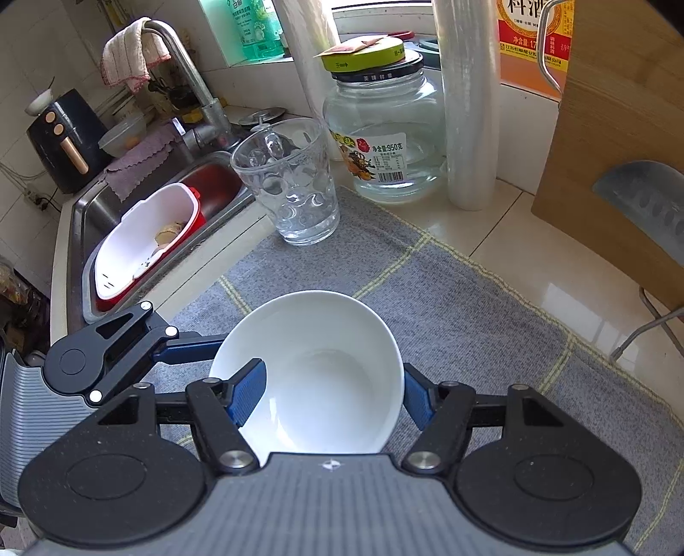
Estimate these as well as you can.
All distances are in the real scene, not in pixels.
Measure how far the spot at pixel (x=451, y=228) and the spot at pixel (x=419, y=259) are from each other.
4.9 cm.
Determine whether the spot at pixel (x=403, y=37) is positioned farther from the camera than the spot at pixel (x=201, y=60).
Nope.
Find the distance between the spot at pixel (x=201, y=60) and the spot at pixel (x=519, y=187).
74.1 cm.
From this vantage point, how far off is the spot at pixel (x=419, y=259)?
25.1 cm.
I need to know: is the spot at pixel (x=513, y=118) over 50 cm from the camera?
Nope.
